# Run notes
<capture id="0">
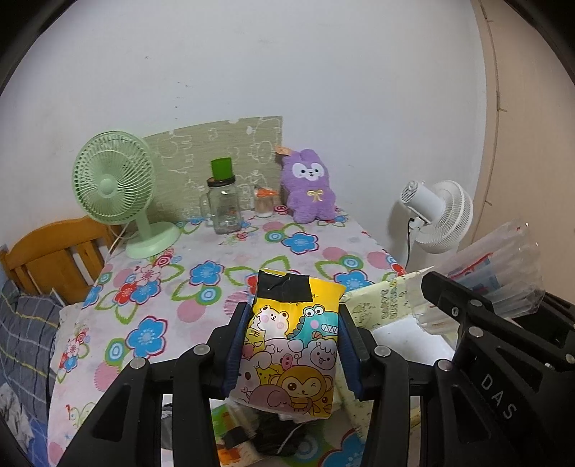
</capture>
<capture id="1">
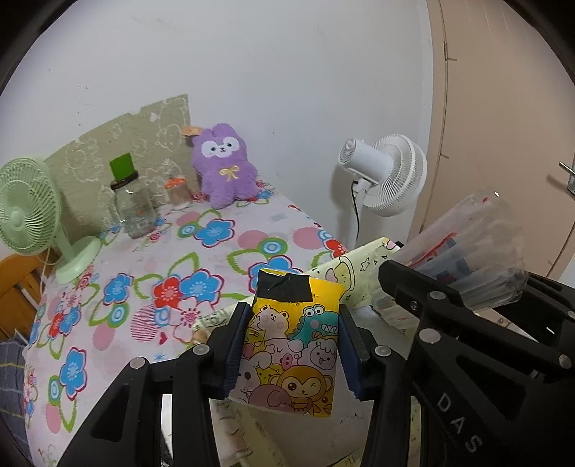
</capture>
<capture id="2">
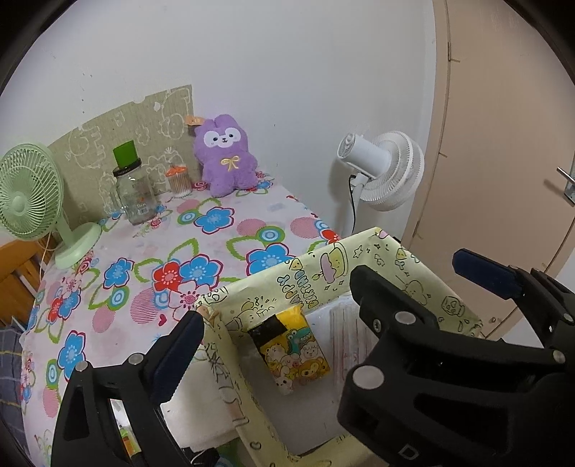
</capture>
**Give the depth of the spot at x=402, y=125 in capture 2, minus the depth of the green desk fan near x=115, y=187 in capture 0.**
46.3 cm.

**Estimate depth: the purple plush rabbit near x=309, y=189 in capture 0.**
56.9 cm.

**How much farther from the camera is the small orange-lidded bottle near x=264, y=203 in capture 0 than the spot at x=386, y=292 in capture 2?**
52.7 cm.

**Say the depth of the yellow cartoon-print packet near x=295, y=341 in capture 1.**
9.8 cm.

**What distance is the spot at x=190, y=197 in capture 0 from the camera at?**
61.7 cm.

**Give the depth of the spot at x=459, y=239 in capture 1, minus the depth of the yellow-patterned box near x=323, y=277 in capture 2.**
-13.6 cm.

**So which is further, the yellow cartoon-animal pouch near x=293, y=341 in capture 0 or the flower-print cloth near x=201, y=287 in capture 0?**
The flower-print cloth.

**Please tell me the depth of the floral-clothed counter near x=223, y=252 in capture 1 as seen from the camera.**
36.6 cm.

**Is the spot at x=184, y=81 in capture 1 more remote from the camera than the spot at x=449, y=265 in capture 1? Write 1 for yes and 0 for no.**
1

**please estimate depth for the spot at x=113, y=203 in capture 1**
45.9 cm.

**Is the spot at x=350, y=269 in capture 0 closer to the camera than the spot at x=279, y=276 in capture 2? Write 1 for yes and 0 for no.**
0

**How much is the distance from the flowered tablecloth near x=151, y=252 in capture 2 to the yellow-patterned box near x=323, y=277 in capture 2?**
32.4 cm.

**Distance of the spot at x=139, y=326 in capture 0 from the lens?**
30.5 cm.

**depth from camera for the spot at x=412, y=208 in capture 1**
114.2 cm.

